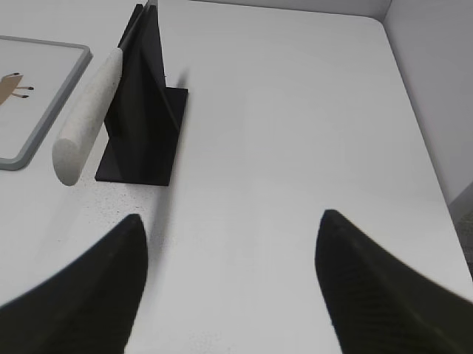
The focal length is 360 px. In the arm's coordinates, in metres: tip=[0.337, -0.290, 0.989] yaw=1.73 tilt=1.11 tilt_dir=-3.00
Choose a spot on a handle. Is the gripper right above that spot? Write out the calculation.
Handle: at (89, 110)
Where the gripper would land: below the image
Offset right in the image ~ -0.095 m
Offset up in the image ~ 0.134 m
Image right, in the arm's axes = (cos(yaw), sin(yaw)) = (cos(1.73), sin(1.73)) = (-0.159, 0.987)
Image up, in the arm's axes = (-sin(yaw), cos(yaw)) = (-0.987, -0.159)
Move = offset right * image right + offset up * image up = -0.095 * (-0.159, 0.987) + 0.134 * (-0.987, -0.159) = (-0.117, -0.115) m
New position = tip + move = (0.337, -0.290) + (-0.117, -0.115) = (0.220, -0.405) m
Length of the move = sqrt((-0.117)**2 + (-0.115)**2) = 0.164 m
Lined up (within 0.02 m)? 0.164 >= 0.02, so no
